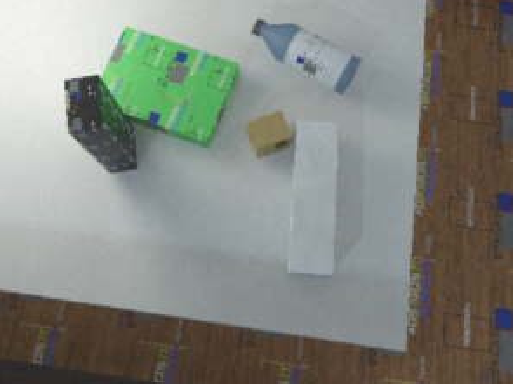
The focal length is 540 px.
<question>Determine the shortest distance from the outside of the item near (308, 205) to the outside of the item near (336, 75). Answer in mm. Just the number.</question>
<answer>67</answer>
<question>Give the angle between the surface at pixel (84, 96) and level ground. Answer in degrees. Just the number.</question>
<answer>0</answer>
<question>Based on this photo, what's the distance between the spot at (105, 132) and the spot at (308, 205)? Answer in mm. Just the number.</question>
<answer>321</answer>
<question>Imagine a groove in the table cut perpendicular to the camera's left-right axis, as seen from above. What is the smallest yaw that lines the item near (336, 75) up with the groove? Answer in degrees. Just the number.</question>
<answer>58</answer>
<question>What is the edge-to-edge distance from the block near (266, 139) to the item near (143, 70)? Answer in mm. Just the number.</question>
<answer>51</answer>
